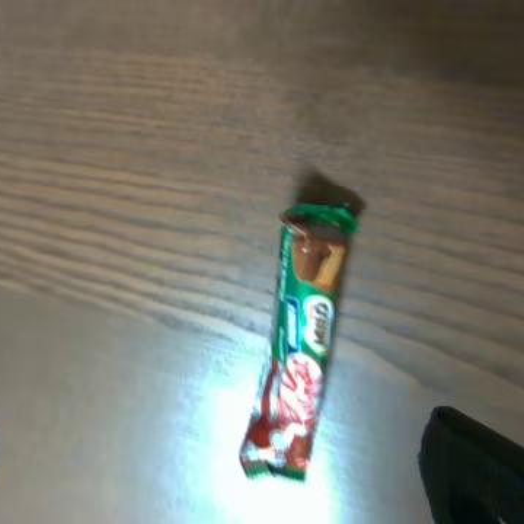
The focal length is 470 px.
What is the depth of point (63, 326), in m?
0.285
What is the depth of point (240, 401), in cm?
25.7
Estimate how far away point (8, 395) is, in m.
0.305
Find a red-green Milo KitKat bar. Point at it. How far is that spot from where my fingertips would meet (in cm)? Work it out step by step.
Where the fingertips would meet: pixel (198, 430), depth ≈ 9.5 cm
Red-green Milo KitKat bar: pixel (318, 230), depth ≈ 21.0 cm
Forward = object depth − fingertip depth = 21.0 − 9.5 = 11.5 cm
Right of the fingertips ≈ 5.2 cm
Down from the fingertips ≈ -4.8 cm
Straight-line distance = √(forward² + right² + down²) = √(11.5² + 5.2² + (-4.8)²) = 13.5 cm
